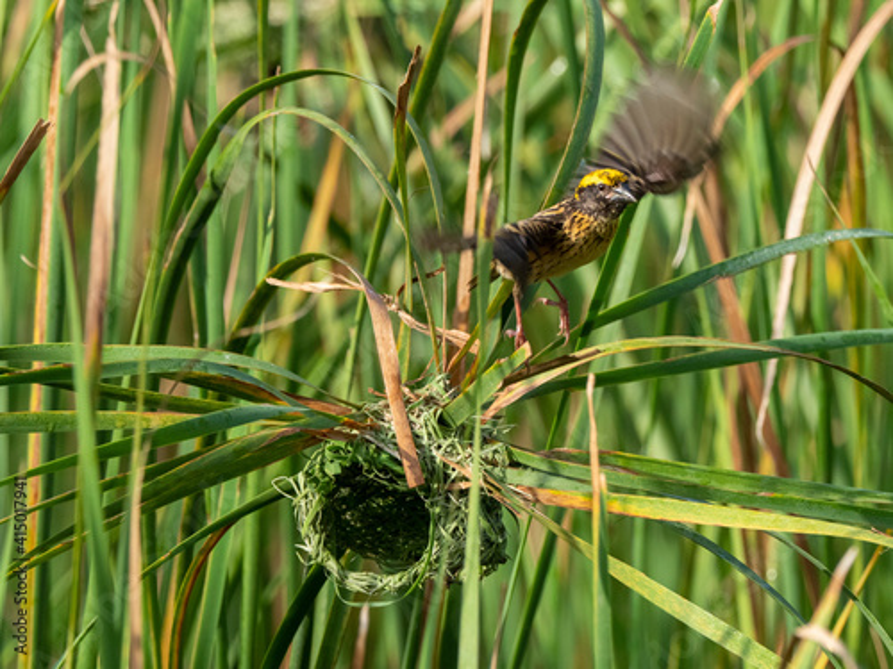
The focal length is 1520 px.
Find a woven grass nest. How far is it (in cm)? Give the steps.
Pixel: (392, 509)
Opposite edges: (300, 534), (508, 459)
Size in pixels = sqrt((508 - 300)**2 + (534 - 459)**2) = 221 px
Physical size ~ 9.5 cm
Distance from the camera = focal length * physical size / size in pixels = 1520 * 9.5 / 221 = 65.3 cm
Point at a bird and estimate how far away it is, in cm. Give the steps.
Pixel: (611, 186)
Opposite edges: (515, 343), (704, 82)
Size in pixels = sqrt((704 - 515)**2 + (343 - 82)**2) = 322 px
Physical size ~ 15.2 cm
Distance from the camera = focal length * physical size / size in pixels = 1520 * 15.2 / 322 = 71.8 cm
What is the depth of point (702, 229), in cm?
80.9
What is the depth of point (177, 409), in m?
0.621
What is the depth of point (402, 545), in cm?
67.3
